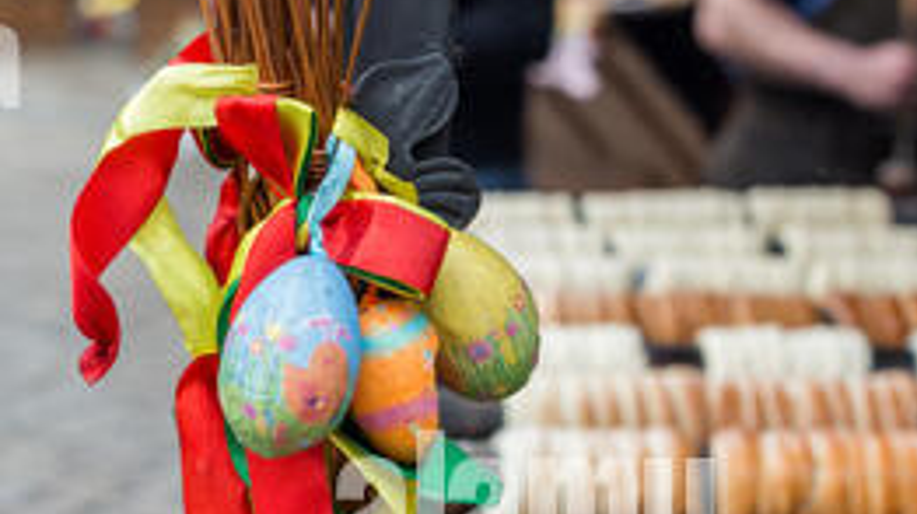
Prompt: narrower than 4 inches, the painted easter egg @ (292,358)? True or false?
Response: True

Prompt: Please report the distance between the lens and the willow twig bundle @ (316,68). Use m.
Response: 0.931 meters

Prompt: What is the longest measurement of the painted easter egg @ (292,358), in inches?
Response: 2.5 inches

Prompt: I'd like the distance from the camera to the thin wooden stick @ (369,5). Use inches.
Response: 37.2 inches

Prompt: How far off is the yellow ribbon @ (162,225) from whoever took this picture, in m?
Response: 0.930 meters

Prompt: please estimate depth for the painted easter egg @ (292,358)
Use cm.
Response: 86.3 centimeters

